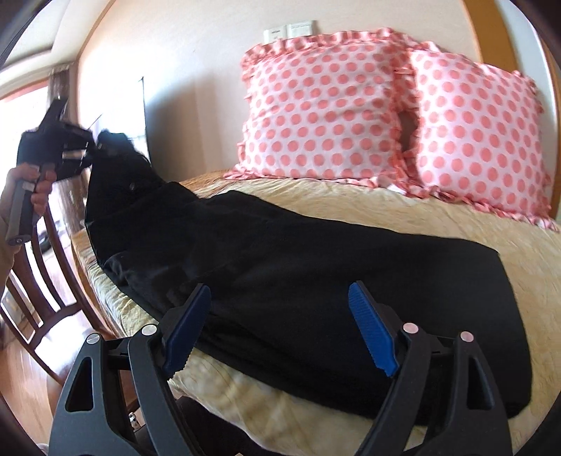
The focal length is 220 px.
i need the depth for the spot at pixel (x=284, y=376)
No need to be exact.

The camera is 4 inches from the spot at pixel (x=284, y=376).

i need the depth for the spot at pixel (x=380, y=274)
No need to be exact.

The camera is 7 inches from the spot at pixel (x=380, y=274).

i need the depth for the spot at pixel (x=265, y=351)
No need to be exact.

The camera is 5 inches from the spot at pixel (x=265, y=351).

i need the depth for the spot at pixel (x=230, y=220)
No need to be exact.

The camera is 12 inches from the spot at pixel (x=230, y=220).

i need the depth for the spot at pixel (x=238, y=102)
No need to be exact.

The camera is 27 inches from the spot at pixel (x=238, y=102).

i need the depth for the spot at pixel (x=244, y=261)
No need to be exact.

The camera is 8 inches from the spot at pixel (x=244, y=261).

